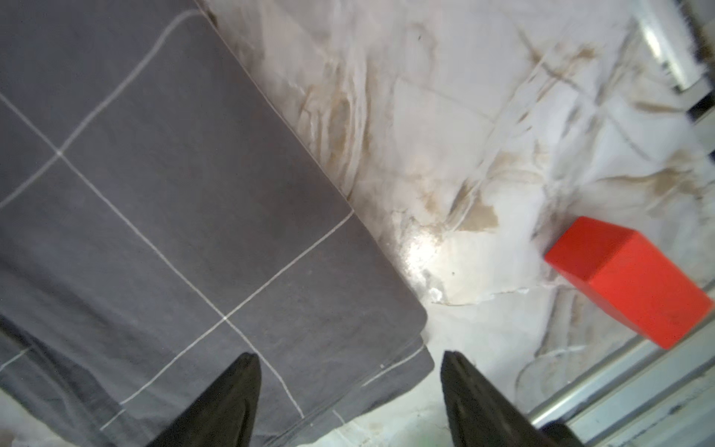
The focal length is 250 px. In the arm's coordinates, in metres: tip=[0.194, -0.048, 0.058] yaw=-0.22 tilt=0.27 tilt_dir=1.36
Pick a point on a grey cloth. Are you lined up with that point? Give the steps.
Grey cloth: pixel (187, 249)
Going straight down, the gripper lands at: (354, 314)
Error right in the picture ≈ -0.081 m
Error up in the picture ≈ 0.033 m
Picture right, in the arm's axes = (cos(yaw), sin(yaw)) = (cos(-0.22), sin(-0.22)) = (0.976, -0.218)
Picture up, in the arm's axes = (-sin(yaw), cos(yaw)) = (0.218, 0.976)
Move = error right × picture right + error up × picture up = -0.081 × (0.976, -0.218) + 0.033 × (0.218, 0.976) = (-0.072, 0.050) m
Goal = tip + move = (0.194, -0.048) + (-0.072, 0.050) = (0.122, 0.002) m
Distance to move = √((-0.072)² + 0.050²) = 0.088 m
Lined up (within 0.02 m)? 0.088 ≥ 0.02, so no
